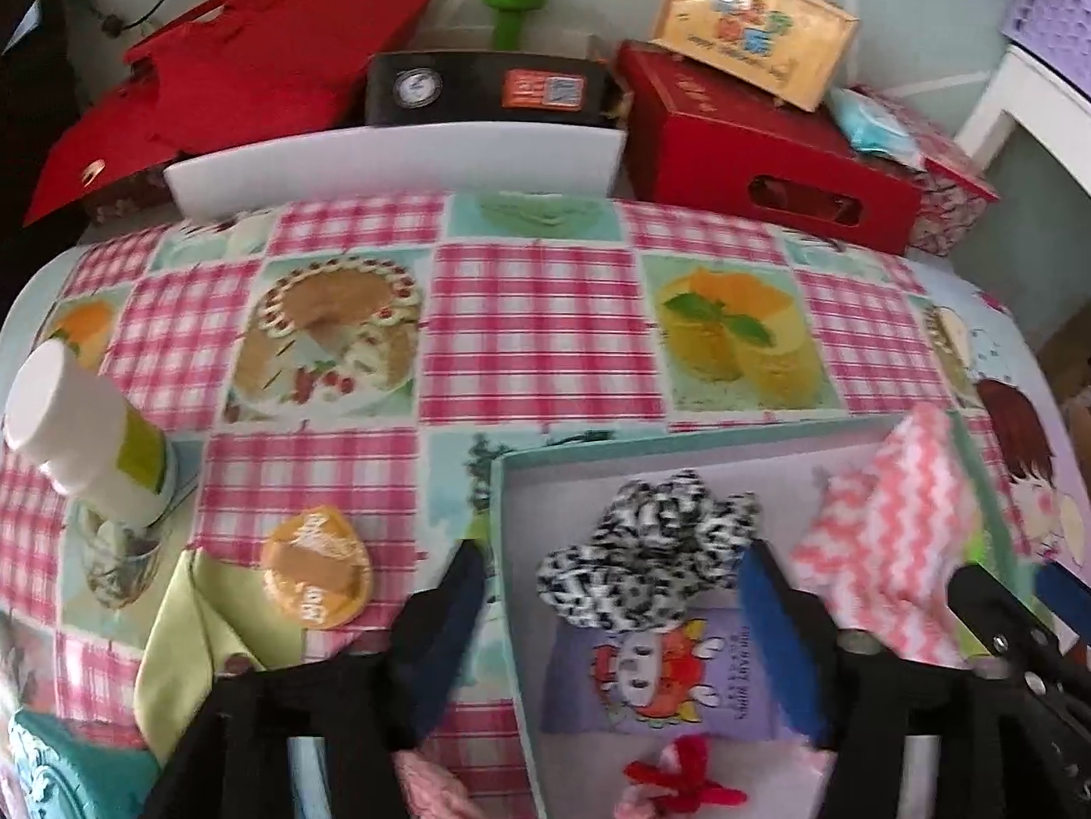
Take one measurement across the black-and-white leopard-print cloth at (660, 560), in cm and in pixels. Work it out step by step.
Real size ≈ 5.0 cm
Opposite edges: (610, 506), (694, 596)
Size in pixels = √((694 - 610)² + (596 - 506)²) = 123 px
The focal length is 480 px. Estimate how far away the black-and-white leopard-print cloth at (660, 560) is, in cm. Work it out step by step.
Distance = focal length × real size / size in pixels = 480 × 5.0 / 123 = 19.5 cm
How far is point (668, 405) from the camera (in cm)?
24.9
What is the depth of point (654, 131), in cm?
37.5
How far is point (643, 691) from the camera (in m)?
0.165
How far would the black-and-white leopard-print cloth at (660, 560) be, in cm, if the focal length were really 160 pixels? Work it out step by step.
Distance = focal length × real size / size in pixels = 160 × 5.0 / 123 = 6.5 cm
